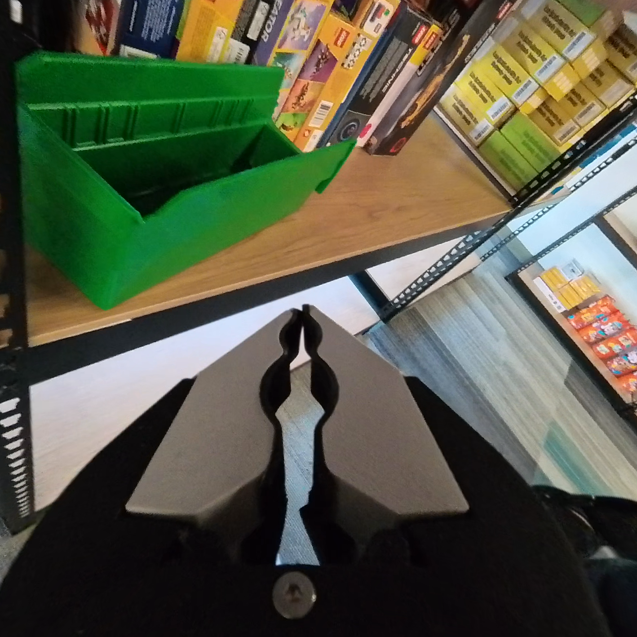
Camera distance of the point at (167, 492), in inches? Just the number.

2.6

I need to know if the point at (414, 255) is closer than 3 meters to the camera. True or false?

true

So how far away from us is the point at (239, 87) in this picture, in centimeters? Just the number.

33.3

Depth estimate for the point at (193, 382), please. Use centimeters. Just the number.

9.3

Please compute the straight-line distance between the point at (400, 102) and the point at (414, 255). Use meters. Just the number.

1.282

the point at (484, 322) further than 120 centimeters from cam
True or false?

true

